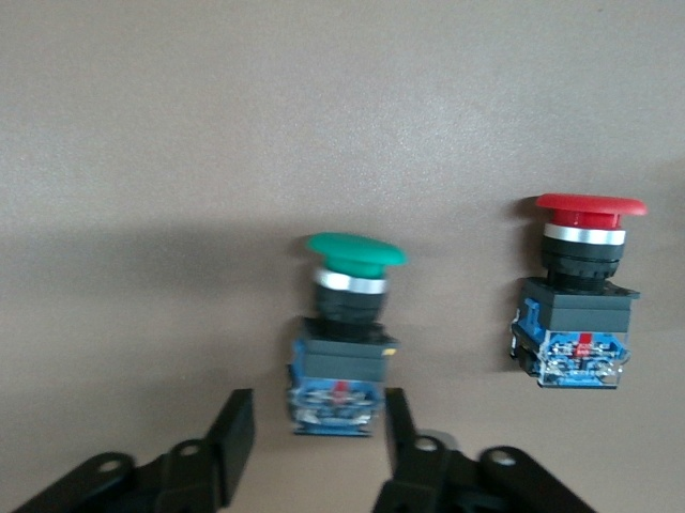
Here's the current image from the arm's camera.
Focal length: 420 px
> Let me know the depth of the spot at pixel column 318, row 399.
Looks like 15.6 cm.
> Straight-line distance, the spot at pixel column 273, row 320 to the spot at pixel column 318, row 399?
Approximately 4.3 cm.
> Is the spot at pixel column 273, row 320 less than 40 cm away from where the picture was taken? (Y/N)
Y.
